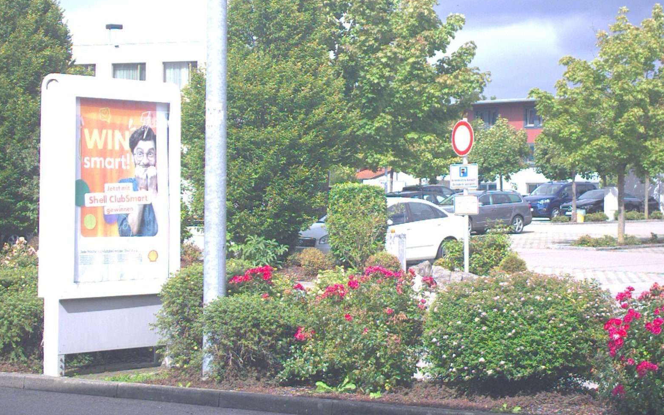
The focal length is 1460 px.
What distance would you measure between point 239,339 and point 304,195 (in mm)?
15106

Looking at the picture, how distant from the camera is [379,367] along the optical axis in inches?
422

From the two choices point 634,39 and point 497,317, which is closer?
point 497,317

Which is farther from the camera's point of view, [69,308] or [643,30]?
[643,30]

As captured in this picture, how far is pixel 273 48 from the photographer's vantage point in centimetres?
2724

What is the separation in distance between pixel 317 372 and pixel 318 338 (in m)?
0.27

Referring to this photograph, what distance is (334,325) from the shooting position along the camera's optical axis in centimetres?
1170

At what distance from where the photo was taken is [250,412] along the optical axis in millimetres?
10755

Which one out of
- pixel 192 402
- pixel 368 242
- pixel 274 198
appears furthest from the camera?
pixel 274 198

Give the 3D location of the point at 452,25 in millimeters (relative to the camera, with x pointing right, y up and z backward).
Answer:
(2647, 3964, -32227)

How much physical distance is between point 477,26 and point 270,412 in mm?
21479

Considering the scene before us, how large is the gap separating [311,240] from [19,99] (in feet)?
27.2

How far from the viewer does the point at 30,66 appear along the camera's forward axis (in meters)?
32.5

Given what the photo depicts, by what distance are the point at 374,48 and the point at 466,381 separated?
809 inches

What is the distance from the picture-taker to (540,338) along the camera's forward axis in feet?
33.3

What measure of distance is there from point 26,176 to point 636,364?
24383mm

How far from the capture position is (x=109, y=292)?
13.3 meters

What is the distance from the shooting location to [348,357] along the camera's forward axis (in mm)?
11135

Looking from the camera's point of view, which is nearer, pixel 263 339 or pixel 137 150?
pixel 263 339

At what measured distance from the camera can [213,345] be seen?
12878mm

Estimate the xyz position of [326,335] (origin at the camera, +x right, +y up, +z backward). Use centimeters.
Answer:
(-5, -102, -1171)

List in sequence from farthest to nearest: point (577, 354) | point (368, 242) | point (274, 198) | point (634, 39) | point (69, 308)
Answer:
point (634, 39)
point (274, 198)
point (368, 242)
point (69, 308)
point (577, 354)

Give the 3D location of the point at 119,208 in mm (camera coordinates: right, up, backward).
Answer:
(-1942, -12, -13407)
